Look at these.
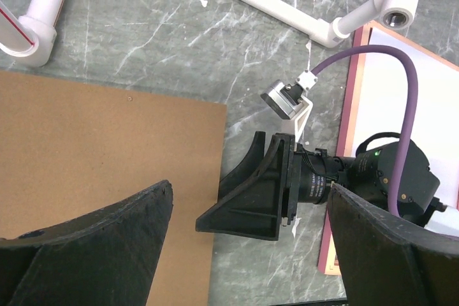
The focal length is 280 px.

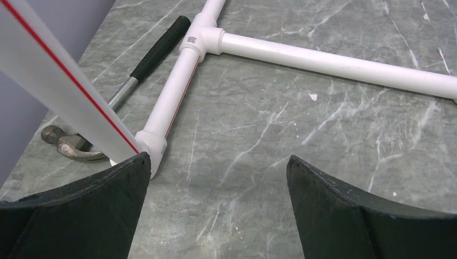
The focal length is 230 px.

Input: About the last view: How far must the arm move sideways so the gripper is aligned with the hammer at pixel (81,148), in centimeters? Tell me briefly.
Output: Taken left-right from the claw, the hammer at pixel (81,148) is located 15.2 cm left.
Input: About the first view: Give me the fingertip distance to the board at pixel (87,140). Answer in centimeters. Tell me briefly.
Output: From the fingertips, the distance to the board at pixel (87,140) comes to 27.3 cm.
